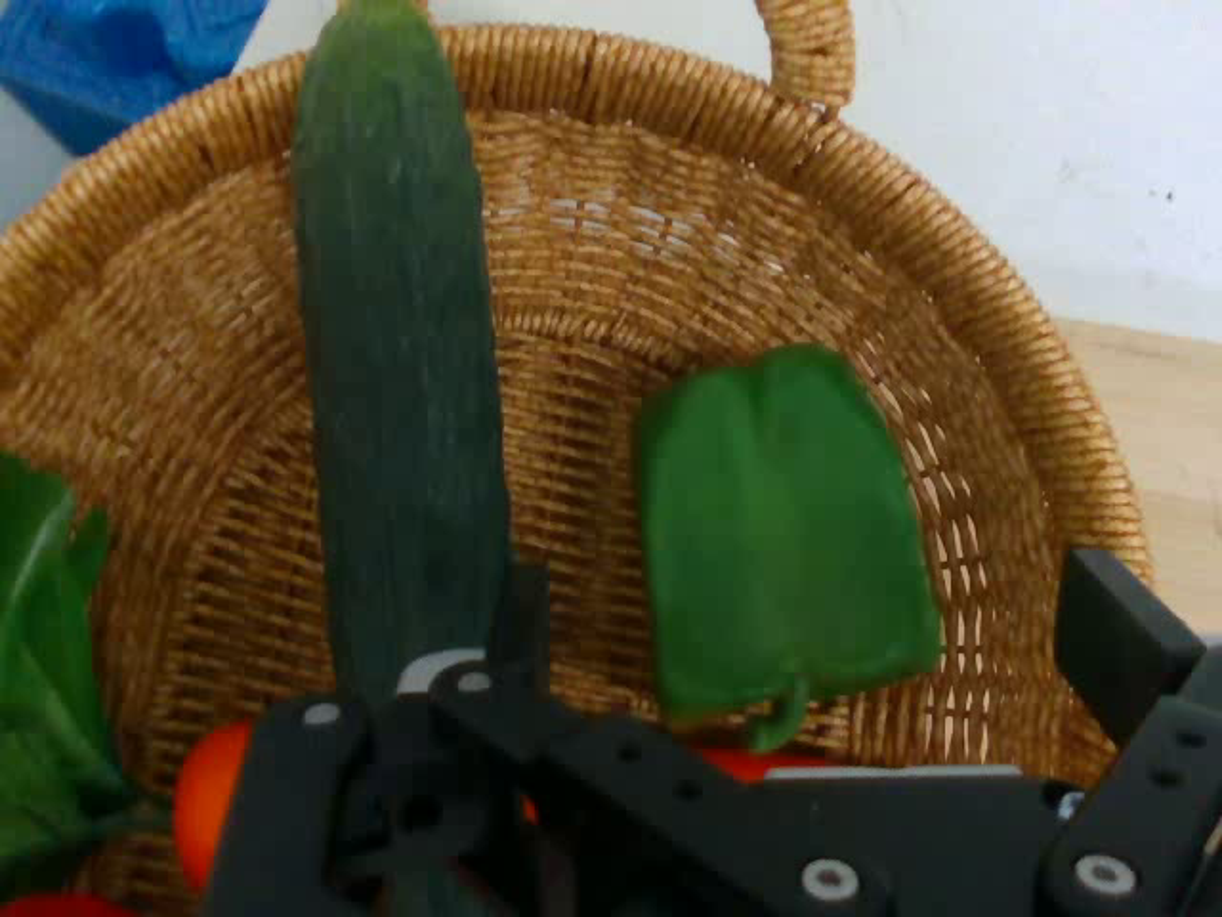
Determine whether the green pepper is wider than 4in. (Y/N)
N
What's the depth to the red tomato at (210, 772)? Round it.
about 10in
